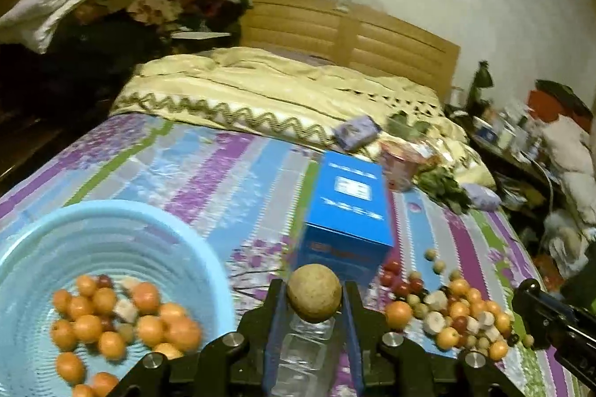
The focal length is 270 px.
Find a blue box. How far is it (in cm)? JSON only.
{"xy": [349, 212], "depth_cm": 26.3}
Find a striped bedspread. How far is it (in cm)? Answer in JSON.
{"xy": [212, 173], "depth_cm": 58.3}
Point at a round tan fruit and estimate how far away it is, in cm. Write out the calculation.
Position in the image: (314, 295)
Edge pixels: (311, 263), (318, 323)
Span in pixels = sqrt((318 - 311)**2 + (323 - 263)**2) = 60 px
True span ~ 2.7 cm
Distance = focal length * true span / span in pixels = 270 * 2.7 / 60 = 12.2 cm
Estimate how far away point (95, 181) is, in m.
0.446
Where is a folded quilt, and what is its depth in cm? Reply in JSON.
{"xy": [274, 93], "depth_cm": 90.7}
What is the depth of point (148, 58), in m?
1.002
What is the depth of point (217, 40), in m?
1.295
